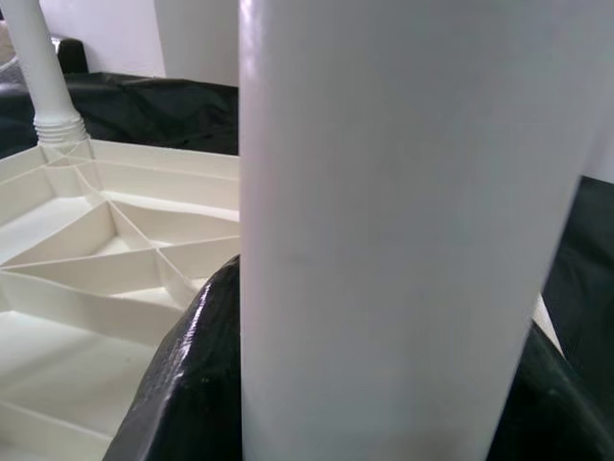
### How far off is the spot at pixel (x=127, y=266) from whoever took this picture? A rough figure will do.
Somewhere near 25 centimetres.

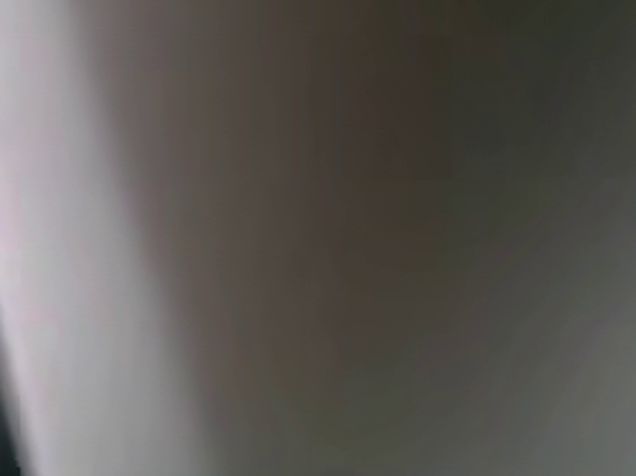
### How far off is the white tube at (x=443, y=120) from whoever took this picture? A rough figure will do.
Somewhere near 5 centimetres.

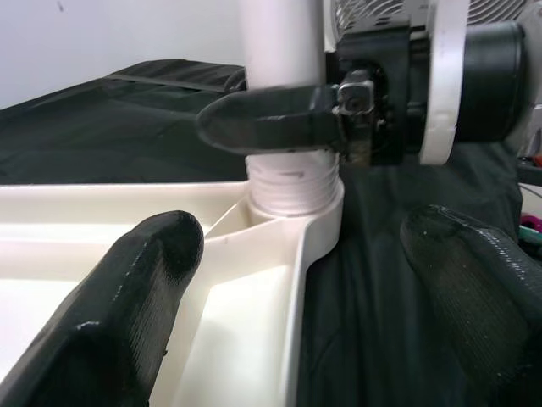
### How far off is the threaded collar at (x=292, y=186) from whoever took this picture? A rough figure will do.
Somewhere near 18 centimetres.

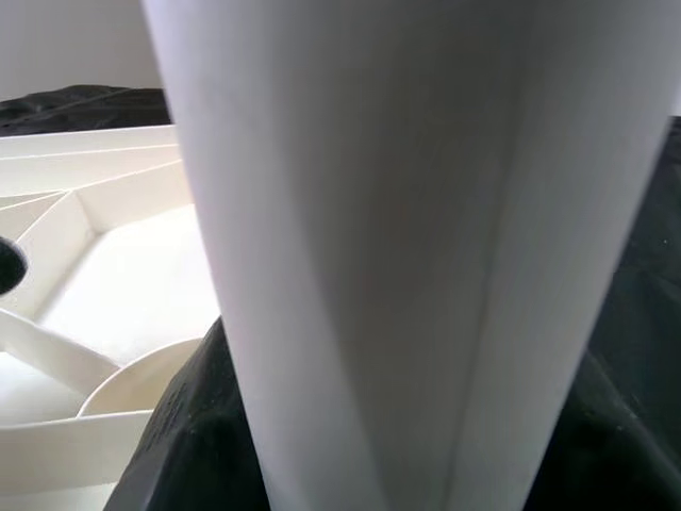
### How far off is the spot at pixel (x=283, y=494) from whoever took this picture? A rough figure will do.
Somewhere near 6 centimetres.

